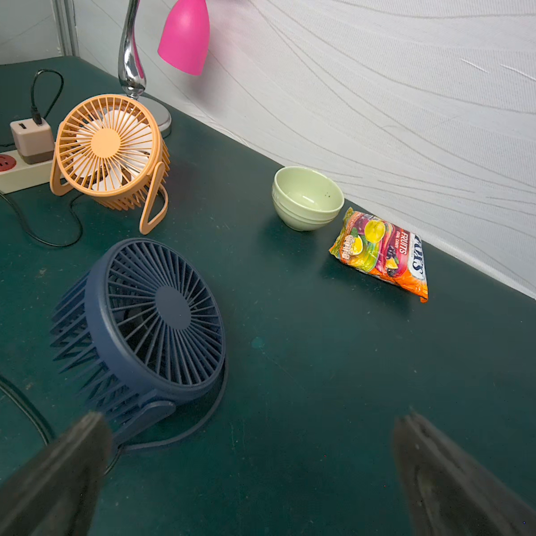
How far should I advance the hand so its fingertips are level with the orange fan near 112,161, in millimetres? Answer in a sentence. To be level with the orange fan near 112,161, the gripper must still advance 328 mm.
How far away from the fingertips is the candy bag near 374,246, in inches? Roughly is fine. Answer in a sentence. The candy bag near 374,246 sits 17 in from the gripper's fingertips.
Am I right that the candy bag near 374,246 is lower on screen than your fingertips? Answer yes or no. No.
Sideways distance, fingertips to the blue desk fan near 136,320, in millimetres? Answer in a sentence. I need to move sideways to line up with the blue desk fan near 136,320, and the move is 82 mm to the left.
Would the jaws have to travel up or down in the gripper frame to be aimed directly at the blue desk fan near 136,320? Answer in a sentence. For pointing at the blue desk fan near 136,320, the required vertical shift in the gripper's own frame is down.
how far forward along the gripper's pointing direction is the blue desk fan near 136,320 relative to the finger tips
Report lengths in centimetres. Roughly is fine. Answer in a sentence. The remaining forward travel before the fingers are even with the blue desk fan near 136,320 is 11 cm.
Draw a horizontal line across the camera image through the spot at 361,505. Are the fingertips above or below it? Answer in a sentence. In the camera image, the fingertips are above the spot at 361,505.
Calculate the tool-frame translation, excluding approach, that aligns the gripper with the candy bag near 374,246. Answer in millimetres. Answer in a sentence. To line the gripper up with the candy bag near 374,246 in its own frame, it should move 193 mm to the right and 97 mm down.
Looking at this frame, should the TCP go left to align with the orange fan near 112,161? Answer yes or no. yes
